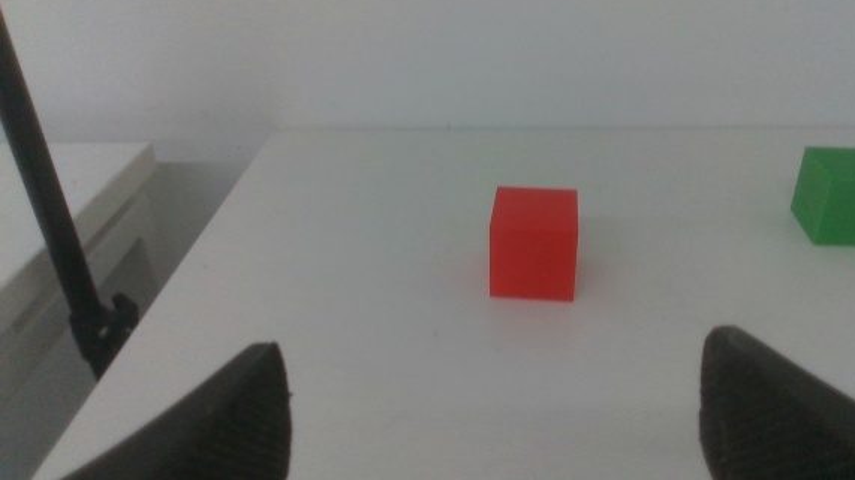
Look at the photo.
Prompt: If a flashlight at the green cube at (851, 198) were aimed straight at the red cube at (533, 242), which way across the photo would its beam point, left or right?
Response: Left

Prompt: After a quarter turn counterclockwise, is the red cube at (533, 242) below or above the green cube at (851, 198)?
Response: Below

